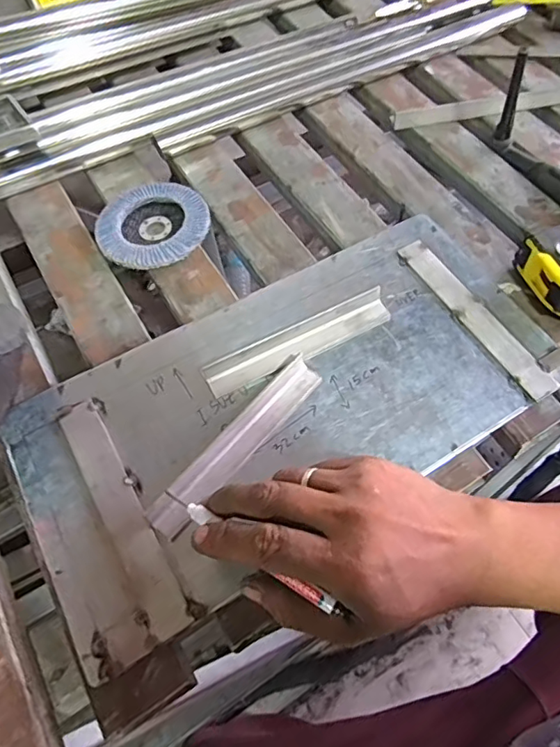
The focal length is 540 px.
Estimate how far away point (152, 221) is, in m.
0.47
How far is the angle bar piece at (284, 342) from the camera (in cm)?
41.7
